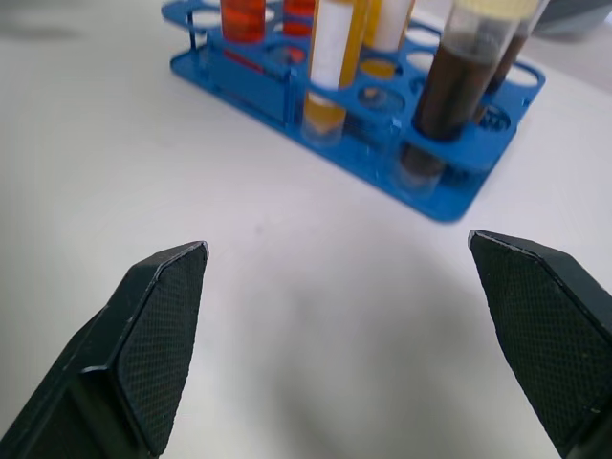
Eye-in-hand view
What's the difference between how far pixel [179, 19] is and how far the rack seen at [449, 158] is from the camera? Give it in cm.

6.5

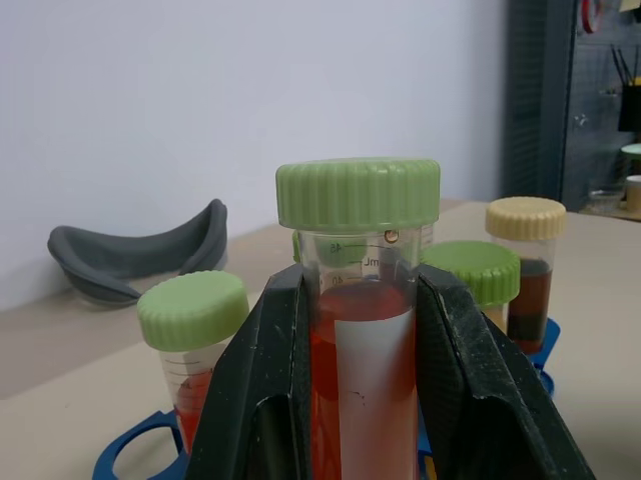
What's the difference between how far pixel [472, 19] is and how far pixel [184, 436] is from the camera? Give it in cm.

74.0

